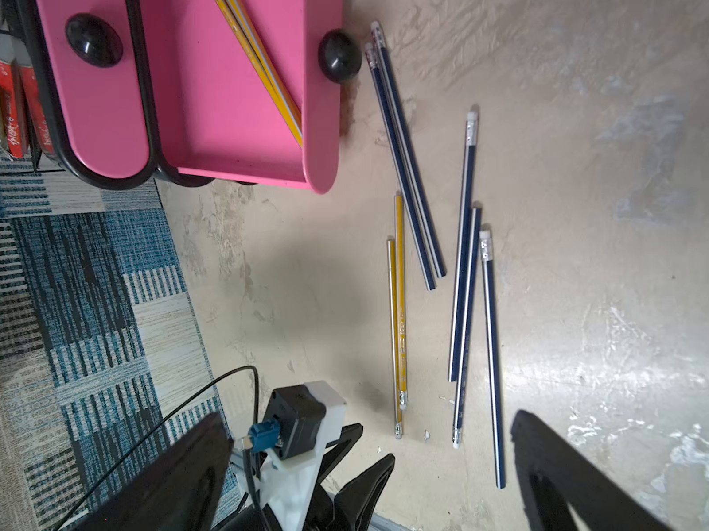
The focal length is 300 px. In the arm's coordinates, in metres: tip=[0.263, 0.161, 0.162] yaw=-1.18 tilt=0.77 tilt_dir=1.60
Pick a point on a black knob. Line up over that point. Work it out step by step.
Black knob: at (95, 41)
Going straight down, the gripper lands at: (520, 306)
Offset right in the picture ~ -0.248 m
Offset up in the picture ~ 0.166 m
Picture right, in the arm's axes = (cos(yaw), sin(yaw)) = (cos(-1.18), sin(-1.18)) = (0.381, -0.925)
Picture up, in the arm's axes = (-sin(yaw), cos(yaw)) = (0.925, 0.381)
Move = offset right * picture right + offset up * picture up = -0.248 * (0.381, -0.925) + 0.166 * (0.925, 0.381) = (0.059, 0.293) m
Target = tip + move = (0.263, 0.161) + (0.059, 0.293) = (0.322, 0.454) m
Length of the move = sqrt(0.059**2 + 0.293**2) = 0.299 m
Lined up to begin with (within 0.02 m)? 0.299 >= 0.02, so no
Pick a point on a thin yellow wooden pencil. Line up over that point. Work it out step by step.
Thin yellow wooden pencil: at (399, 200)
Going straight down, the gripper lands at: (520, 306)
Offset right in the picture ~ -0.100 m
Offset up in the picture ~ 0.065 m
Picture right, in the arm's axes = (cos(yaw), sin(yaw)) = (cos(-1.18), sin(-1.18)) = (0.381, -0.925)
Picture up, in the arm's axes = (-sin(yaw), cos(yaw)) = (0.925, 0.381)
Move = offset right * picture right + offset up * picture up = -0.100 * (0.381, -0.925) + 0.065 * (0.925, 0.381) = (0.022, 0.117) m
Target = tip + move = (0.263, 0.161) + (0.022, 0.117) = (0.285, 0.278) m
Length of the move = sqrt(0.022**2 + 0.117**2) = 0.119 m
Lined up to begin with (within 0.02 m)? 0.119 >= 0.02, so no
